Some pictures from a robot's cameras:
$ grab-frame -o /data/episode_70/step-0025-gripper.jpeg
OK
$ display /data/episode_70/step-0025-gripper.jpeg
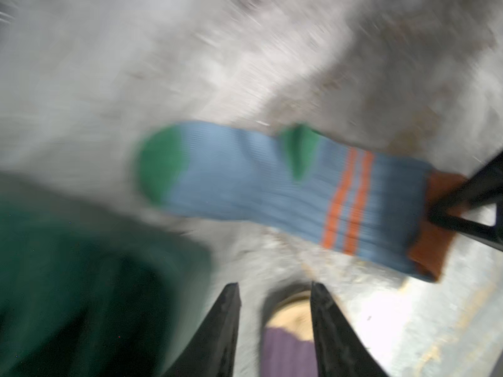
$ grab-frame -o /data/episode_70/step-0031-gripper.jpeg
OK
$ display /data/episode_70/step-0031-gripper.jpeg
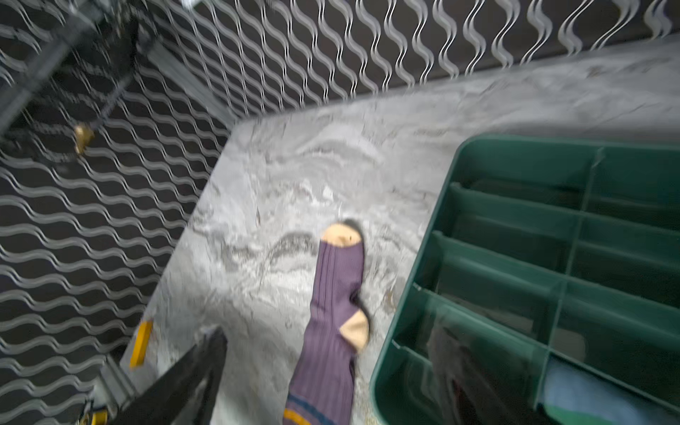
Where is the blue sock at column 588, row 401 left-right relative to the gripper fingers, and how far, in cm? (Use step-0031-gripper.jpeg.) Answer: right 19.4
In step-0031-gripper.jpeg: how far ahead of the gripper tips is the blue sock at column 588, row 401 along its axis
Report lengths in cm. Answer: 3.4
